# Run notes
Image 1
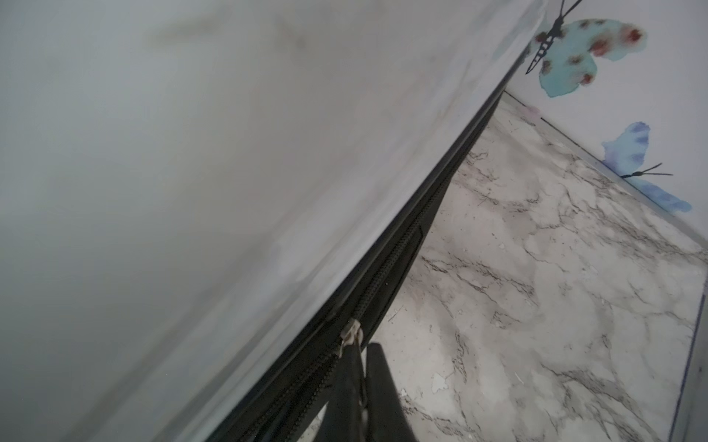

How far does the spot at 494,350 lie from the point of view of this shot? Somewhere near 24.1 cm.
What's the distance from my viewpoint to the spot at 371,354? About 8.8 cm from the camera.
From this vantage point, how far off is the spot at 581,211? Roughly 29.6 cm from the viewpoint.
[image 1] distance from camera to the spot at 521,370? About 24.0 cm.
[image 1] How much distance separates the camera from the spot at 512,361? 24.0 cm from the camera.
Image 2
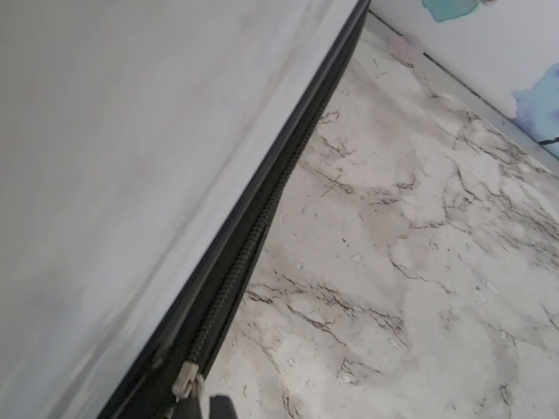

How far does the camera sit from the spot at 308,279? It's 26.1 cm away.
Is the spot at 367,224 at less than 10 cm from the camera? no
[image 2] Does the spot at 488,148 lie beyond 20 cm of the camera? yes
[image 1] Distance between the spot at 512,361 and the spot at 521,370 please roughly 1.2 cm
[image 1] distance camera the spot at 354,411 About 6.7 cm.
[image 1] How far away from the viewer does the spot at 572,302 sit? About 26.4 cm from the camera.
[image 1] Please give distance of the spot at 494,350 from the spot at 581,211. Just about 19.4 cm.
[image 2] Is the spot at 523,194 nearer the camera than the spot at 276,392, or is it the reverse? The closer one is the spot at 276,392.
